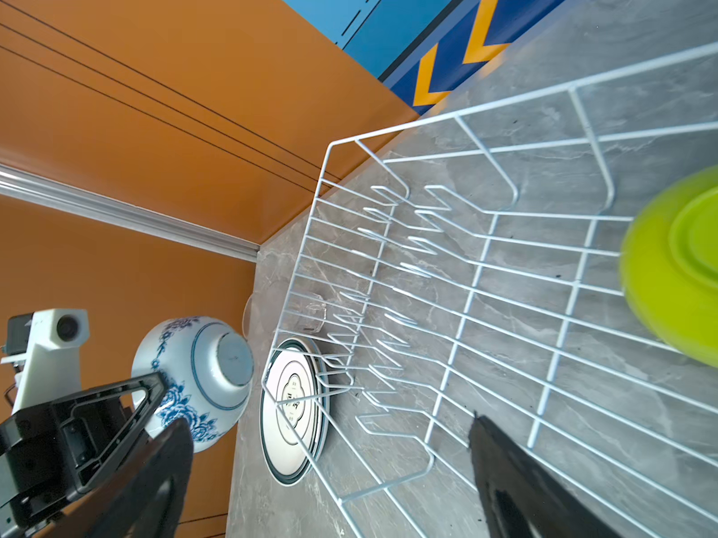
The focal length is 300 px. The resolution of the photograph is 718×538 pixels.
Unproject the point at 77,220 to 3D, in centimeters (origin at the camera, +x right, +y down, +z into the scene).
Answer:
(-64.7, -10.4, 62.8)

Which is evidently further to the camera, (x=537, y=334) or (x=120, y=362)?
(x=120, y=362)

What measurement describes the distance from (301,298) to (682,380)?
19.96 inches

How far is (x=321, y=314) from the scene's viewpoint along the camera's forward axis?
543 mm

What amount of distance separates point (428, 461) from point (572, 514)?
310mm

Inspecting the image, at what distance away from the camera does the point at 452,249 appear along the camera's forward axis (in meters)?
0.37

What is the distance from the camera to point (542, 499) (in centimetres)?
6.9

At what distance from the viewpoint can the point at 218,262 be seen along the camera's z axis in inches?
32.62

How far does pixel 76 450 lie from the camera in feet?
0.65

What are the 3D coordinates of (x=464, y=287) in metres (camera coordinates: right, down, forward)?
(0.112, 0.018, 0.343)

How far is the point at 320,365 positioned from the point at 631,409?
1.089ft

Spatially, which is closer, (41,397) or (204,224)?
(41,397)

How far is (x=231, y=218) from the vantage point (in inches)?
29.85

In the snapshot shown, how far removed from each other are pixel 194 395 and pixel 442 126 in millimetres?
418

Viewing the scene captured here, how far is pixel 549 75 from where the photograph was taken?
32.9cm

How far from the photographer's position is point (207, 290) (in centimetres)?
78.9

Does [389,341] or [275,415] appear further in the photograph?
[275,415]

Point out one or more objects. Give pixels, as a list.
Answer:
- clear glass [310, 312]
